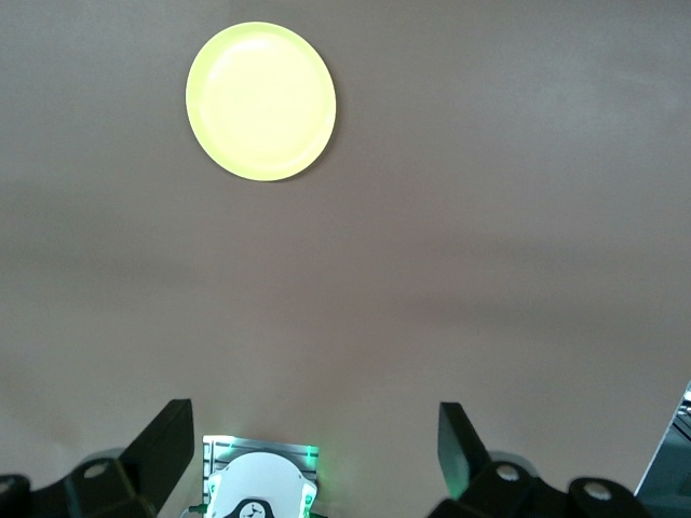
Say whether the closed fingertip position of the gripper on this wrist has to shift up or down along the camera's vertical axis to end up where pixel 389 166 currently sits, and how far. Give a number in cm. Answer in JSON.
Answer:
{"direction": "up", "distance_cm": 18.5}

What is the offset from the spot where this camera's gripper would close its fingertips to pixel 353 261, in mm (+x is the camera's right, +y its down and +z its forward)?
(18, -58, 434)

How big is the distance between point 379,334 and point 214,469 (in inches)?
15.26

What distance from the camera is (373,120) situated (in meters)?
0.536

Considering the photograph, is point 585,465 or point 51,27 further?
point 585,465

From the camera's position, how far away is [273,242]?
589 millimetres

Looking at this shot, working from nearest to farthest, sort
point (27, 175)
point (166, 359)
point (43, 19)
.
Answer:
point (43, 19), point (27, 175), point (166, 359)

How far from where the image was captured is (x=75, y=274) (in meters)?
0.604

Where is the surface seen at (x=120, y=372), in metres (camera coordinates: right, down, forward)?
(-0.361, 0.178, 0.658)

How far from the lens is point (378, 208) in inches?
22.56

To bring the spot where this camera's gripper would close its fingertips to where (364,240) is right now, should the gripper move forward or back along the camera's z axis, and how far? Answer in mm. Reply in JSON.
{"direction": "forward", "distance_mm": 423}

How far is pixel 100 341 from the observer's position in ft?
2.098

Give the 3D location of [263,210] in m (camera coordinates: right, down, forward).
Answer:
(-0.116, -0.068, 0.575)

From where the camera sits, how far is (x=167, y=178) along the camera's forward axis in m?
0.560

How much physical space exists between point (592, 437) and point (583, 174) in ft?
1.471

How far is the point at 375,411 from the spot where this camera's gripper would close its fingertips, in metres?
0.552

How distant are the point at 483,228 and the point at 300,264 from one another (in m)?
0.262

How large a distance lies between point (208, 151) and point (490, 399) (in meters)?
0.566

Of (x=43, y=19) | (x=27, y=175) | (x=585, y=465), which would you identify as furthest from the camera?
(x=585, y=465)

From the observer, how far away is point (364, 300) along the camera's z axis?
61.7 cm

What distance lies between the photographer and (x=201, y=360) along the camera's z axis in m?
0.650

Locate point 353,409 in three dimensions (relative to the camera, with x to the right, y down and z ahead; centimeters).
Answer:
(0.9, 24.2, 67.9)

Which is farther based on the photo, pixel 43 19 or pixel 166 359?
pixel 166 359

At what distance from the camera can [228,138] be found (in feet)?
1.770

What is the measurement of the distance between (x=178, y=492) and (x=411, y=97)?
75.9 centimetres

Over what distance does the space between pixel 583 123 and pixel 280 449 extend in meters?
0.674

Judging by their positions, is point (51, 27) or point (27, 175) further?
point (27, 175)
